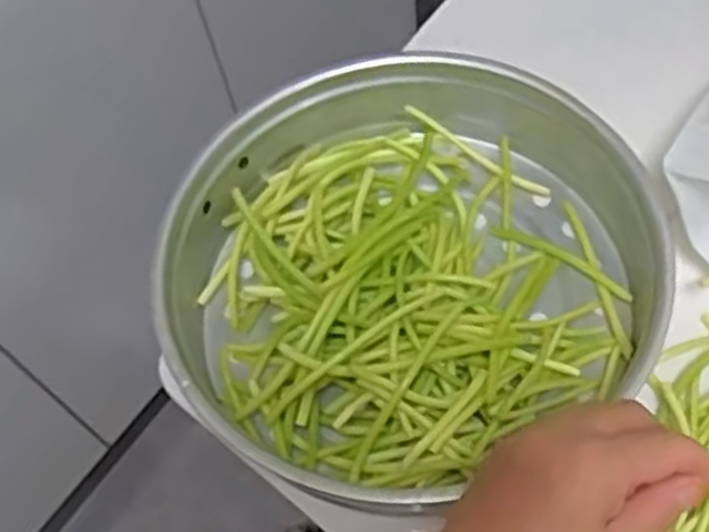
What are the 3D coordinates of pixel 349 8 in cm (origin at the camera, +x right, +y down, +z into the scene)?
(0.0, -32.8, 119.3)

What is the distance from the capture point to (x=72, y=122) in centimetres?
90.2

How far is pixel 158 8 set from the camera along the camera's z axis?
3.033 ft

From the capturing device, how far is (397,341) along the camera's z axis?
441 millimetres

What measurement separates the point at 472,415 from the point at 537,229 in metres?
0.140

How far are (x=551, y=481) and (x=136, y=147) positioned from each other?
2.543 feet

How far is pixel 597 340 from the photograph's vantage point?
471 millimetres

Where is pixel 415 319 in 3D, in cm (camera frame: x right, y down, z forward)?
(3.2, 2.8, 44.4)

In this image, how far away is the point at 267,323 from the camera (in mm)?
501

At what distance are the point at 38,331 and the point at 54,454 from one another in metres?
0.203

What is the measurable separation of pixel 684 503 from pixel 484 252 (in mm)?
218

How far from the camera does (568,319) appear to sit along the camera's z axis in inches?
18.67

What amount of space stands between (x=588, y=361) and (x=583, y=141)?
129 millimetres

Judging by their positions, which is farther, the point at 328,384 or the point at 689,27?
the point at 689,27

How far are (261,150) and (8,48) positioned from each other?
35.3 centimetres

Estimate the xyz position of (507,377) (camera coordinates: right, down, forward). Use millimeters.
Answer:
(80, 58, 442)

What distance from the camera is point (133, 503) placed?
4.103 feet

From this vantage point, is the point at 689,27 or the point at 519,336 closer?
the point at 519,336

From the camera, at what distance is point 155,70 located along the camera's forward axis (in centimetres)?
96.2

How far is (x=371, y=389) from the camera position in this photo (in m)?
0.432
